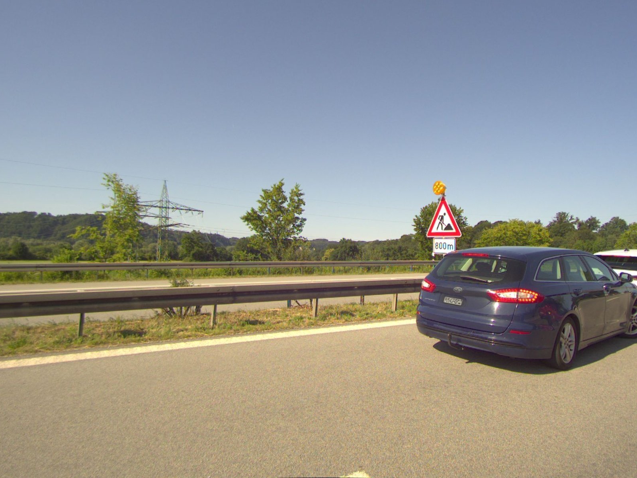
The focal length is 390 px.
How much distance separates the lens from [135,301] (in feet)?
19.4

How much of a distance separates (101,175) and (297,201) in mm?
12439

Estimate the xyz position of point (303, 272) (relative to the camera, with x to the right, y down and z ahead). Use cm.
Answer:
(-82, 176, 2144)

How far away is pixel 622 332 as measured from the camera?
6.47 metres

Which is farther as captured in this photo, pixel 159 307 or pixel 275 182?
pixel 275 182

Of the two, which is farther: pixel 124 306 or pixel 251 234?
pixel 251 234

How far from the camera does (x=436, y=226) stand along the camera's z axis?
10307mm

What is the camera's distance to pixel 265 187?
2882 centimetres

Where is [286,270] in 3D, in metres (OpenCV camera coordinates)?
(-1.77, 1.68, 21.61)

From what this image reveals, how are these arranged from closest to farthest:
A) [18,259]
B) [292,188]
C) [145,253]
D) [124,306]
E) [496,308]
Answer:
[496,308] → [124,306] → [18,259] → [145,253] → [292,188]

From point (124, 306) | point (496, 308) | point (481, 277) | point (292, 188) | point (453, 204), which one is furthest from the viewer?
point (453, 204)

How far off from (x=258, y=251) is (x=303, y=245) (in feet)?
14.3

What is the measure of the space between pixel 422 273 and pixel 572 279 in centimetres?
194

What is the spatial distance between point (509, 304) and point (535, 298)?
1.18ft

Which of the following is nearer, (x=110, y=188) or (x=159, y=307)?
(x=159, y=307)

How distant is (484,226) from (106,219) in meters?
40.8

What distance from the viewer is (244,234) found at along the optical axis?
2846cm

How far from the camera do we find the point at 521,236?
150 feet

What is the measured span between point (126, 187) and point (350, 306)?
18.6 meters

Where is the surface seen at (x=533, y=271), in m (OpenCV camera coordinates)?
(2.80, 0.41, 5.06)

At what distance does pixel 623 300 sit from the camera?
6.48 m

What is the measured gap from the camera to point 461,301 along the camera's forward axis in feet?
16.3

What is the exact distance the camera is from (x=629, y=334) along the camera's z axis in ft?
21.4
